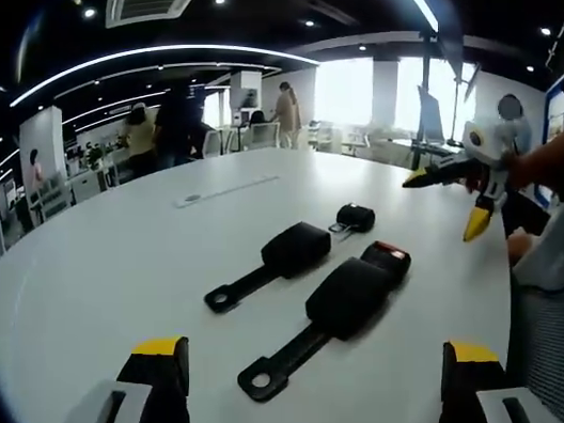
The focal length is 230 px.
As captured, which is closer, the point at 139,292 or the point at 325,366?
the point at 325,366

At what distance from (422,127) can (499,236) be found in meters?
0.608

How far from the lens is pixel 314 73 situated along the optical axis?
4576 millimetres

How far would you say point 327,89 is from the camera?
4.524 meters

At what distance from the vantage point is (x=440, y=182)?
282 mm

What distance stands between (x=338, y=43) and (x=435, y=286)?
193.89 inches

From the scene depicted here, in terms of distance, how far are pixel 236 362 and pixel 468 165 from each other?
392mm

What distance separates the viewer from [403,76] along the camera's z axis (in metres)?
3.330

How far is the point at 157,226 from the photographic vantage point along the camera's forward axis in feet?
1.141

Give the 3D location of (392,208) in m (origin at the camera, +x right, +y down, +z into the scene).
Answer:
(0.203, -0.008, 0.382)

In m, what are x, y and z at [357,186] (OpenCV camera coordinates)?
(0.174, -0.061, 0.504)

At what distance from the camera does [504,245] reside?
0.243 m

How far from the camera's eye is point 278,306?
0.630 ft

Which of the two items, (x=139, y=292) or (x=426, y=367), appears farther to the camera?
(x=139, y=292)

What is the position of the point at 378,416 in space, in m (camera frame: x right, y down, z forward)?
(0.057, 0.130, 0.089)

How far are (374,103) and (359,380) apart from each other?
478.6 centimetres

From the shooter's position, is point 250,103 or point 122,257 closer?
point 122,257

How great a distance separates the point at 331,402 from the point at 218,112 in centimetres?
619.4

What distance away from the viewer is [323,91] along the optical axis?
4.613 metres

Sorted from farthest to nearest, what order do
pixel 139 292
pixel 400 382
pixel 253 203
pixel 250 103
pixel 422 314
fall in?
pixel 250 103, pixel 253 203, pixel 139 292, pixel 422 314, pixel 400 382

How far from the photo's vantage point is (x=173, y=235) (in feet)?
1.040

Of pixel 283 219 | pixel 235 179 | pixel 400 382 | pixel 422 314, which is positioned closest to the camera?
pixel 400 382

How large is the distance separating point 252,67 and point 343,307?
6.046m
